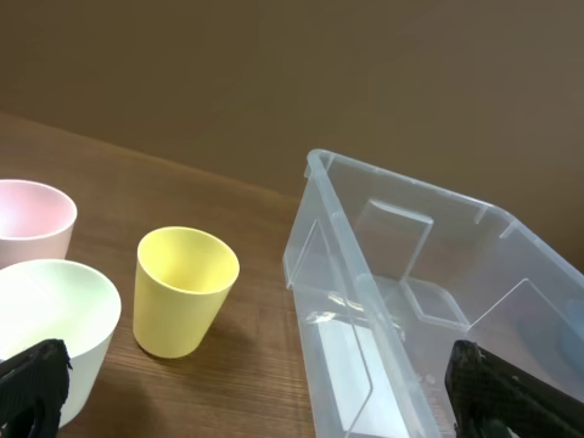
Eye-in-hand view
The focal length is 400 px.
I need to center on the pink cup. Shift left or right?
left
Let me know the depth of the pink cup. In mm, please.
307mm
